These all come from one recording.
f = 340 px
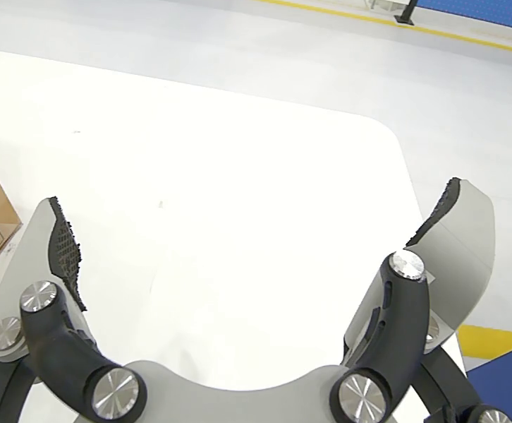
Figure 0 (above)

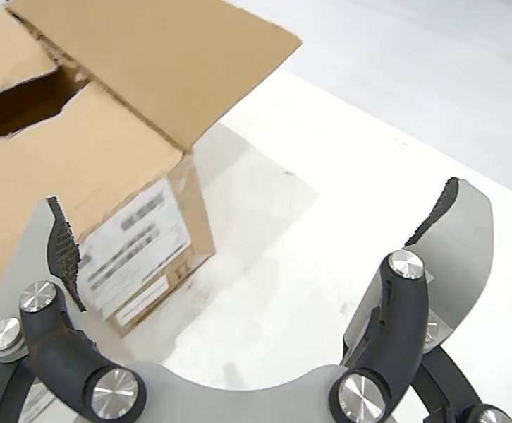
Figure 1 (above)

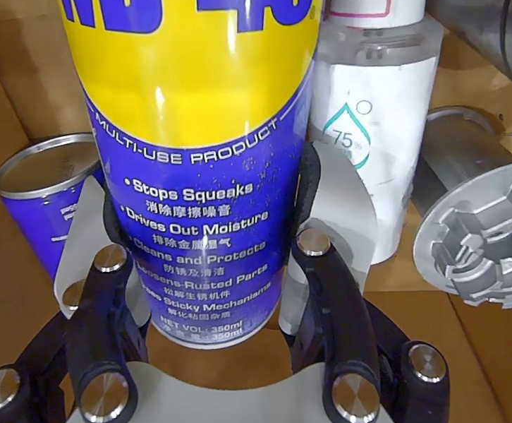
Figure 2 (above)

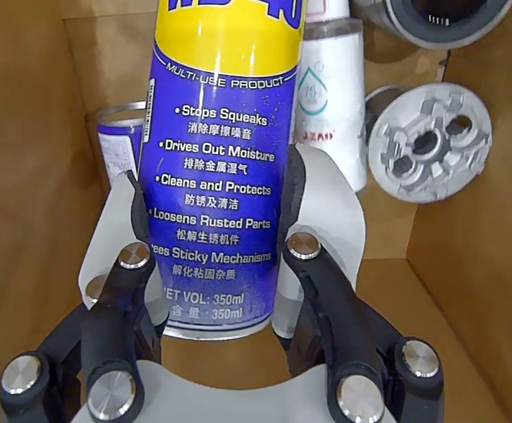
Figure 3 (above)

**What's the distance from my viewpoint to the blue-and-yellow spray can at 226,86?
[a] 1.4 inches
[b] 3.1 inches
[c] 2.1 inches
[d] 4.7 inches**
[d] 4.7 inches

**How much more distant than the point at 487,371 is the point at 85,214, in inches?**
1.1 inches

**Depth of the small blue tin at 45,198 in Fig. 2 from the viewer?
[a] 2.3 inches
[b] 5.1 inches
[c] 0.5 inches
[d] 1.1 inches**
[b] 5.1 inches

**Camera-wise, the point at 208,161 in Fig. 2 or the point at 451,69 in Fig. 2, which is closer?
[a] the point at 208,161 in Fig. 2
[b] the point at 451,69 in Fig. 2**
[a] the point at 208,161 in Fig. 2

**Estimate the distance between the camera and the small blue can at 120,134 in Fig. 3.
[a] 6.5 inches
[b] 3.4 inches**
[a] 6.5 inches

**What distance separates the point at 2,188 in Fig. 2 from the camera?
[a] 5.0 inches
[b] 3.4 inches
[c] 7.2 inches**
[a] 5.0 inches

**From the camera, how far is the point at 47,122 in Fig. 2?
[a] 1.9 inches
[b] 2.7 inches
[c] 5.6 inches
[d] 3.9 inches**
[c] 5.6 inches

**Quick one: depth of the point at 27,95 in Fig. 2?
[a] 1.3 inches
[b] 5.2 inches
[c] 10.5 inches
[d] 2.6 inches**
[b] 5.2 inches

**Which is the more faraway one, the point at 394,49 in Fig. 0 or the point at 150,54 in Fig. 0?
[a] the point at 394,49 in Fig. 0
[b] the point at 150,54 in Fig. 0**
[a] the point at 394,49 in Fig. 0

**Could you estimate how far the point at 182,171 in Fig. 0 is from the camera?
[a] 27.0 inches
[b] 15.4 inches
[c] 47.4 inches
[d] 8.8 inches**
[b] 15.4 inches

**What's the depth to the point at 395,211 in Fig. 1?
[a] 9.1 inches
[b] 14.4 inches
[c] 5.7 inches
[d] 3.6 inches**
[b] 14.4 inches

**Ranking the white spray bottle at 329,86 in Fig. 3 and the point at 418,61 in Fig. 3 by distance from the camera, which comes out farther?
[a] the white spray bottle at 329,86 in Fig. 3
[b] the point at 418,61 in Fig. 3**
[b] the point at 418,61 in Fig. 3

